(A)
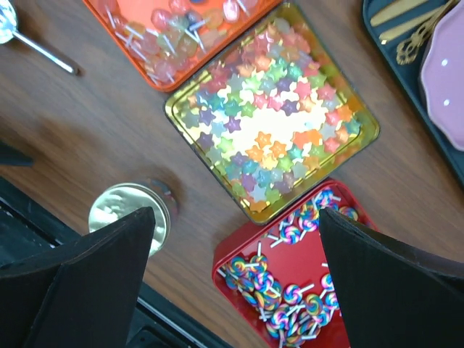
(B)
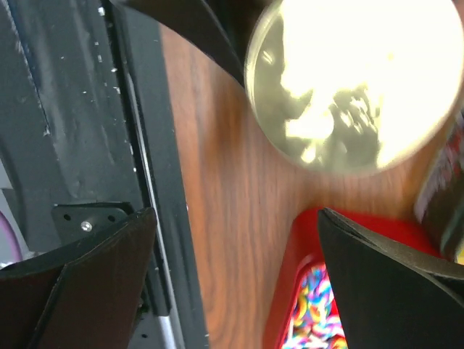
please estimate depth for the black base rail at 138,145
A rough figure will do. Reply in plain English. 215 mm, roughly.
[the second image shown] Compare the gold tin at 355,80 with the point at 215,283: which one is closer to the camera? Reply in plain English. The closer one is the gold tin at 355,80.
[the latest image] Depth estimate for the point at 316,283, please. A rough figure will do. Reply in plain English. Maybe 225 mm.
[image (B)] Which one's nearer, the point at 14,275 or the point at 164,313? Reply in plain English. The point at 14,275 sits closer.
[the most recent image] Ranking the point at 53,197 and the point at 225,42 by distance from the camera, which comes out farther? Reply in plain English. I'd go with the point at 53,197.
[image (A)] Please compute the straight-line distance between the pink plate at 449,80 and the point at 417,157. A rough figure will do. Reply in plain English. Close to 96 mm.
